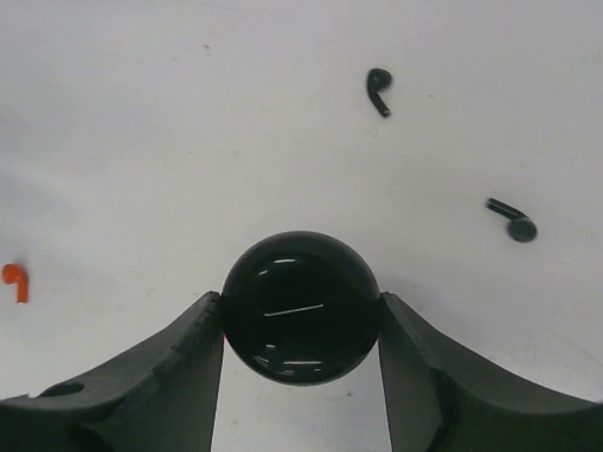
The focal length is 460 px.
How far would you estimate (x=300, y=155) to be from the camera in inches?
12.01

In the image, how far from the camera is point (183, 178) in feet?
1.071

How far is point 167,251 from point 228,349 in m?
0.081

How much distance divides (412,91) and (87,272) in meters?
0.255

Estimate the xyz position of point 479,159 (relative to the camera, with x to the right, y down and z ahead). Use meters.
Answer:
(0.105, -0.039, 0.271)

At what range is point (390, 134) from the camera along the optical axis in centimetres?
29.1

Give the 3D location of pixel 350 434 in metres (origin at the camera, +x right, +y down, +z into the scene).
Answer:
(0.027, 0.117, 0.251)

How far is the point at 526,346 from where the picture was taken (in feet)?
0.780

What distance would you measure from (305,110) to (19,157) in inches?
9.46

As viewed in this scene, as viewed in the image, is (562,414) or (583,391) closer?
(562,414)

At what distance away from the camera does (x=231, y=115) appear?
32.9 cm

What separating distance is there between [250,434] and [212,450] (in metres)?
0.026

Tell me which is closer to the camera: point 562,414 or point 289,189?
point 562,414

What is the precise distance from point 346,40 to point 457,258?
0.166 m

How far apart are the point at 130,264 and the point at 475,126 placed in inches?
9.57

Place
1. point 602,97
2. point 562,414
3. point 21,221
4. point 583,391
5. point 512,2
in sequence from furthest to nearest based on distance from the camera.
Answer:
point 21,221
point 512,2
point 602,97
point 583,391
point 562,414

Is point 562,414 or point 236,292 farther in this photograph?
point 236,292

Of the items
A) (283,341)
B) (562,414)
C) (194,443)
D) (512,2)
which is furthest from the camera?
(512,2)

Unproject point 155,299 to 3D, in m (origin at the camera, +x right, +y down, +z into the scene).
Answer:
(-0.097, 0.050, 0.307)

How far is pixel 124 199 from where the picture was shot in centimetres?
33.6

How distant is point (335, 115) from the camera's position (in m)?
0.305

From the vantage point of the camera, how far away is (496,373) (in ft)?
0.274

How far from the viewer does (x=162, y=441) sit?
3.19 inches
